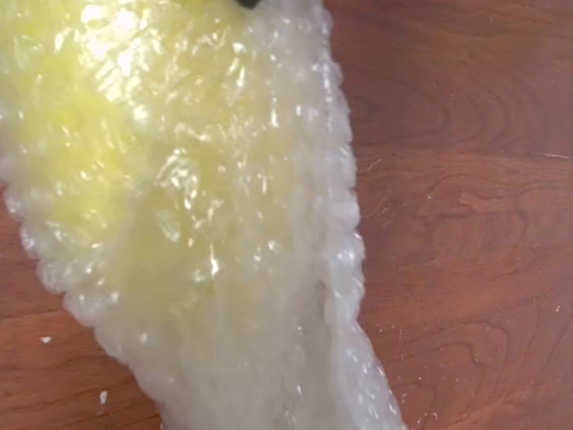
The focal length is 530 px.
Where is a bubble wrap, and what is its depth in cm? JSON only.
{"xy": [160, 107], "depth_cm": 11.2}
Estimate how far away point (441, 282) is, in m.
0.281
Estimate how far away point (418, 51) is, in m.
0.273
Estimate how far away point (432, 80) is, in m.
0.280
